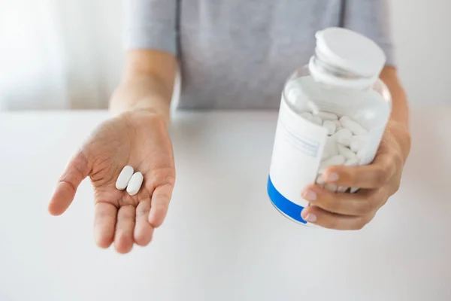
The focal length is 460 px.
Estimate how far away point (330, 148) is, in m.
0.443
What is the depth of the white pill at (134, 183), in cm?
51.3
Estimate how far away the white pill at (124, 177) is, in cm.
52.2
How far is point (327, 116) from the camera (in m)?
0.459
